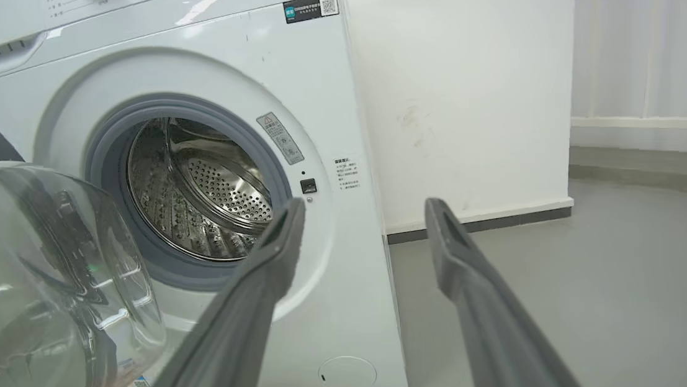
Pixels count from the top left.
1. What depth does the camera see the spot at (x=411, y=363) at? (in m)
Around 0.690m
2. Depth of the white wall at (x=460, y=93) from the viewer? (in m)
Around 0.949m
3. please estimate depth for the spot at (x=295, y=386)
(in m)
Around 0.625m
4. Tell me the distance between the camera and the spot at (x=434, y=338). (in m)
Around 0.737m
5. closest to cam between the washing machine at (x=211, y=74) and the spot at (x=48, y=163)?
The washing machine at (x=211, y=74)
6. Estimate depth: the spot at (x=413, y=381). (in m)
Around 0.652m
7. The spot at (x=411, y=363) and the washing machine at (x=211, y=74): distance? (in m)
Around 0.695m
